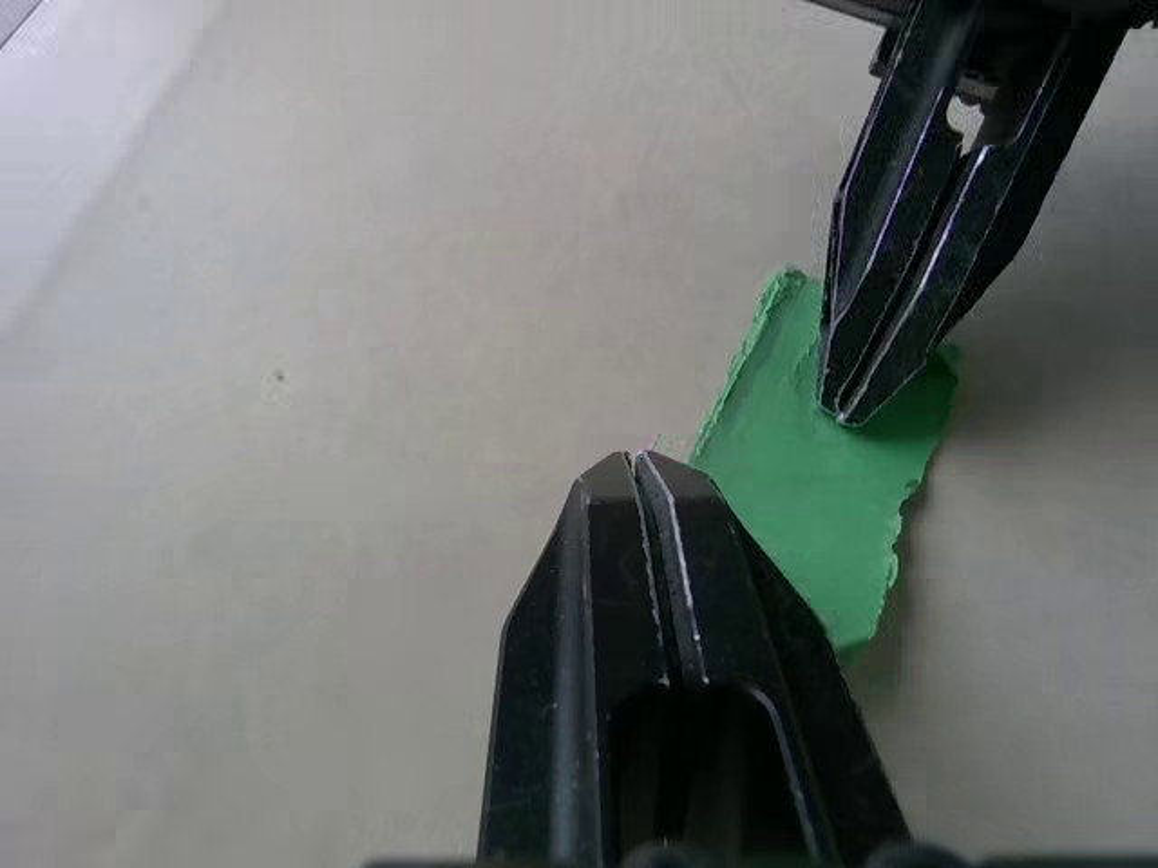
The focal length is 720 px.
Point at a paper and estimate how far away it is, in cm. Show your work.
Location: (818, 489)
Edges: (711, 411), (903, 500)
Apparent size = sqrt((903 - 711)^2 + (500 - 411)^2) = 212 px
Physical size ≈ 3.6 cm
Depth = focal length * physical size / apparent size = 720 * 3.6 / 212 = 12.2 cm
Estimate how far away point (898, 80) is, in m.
0.117
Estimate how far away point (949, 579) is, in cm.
11.7
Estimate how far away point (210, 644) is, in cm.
11.4
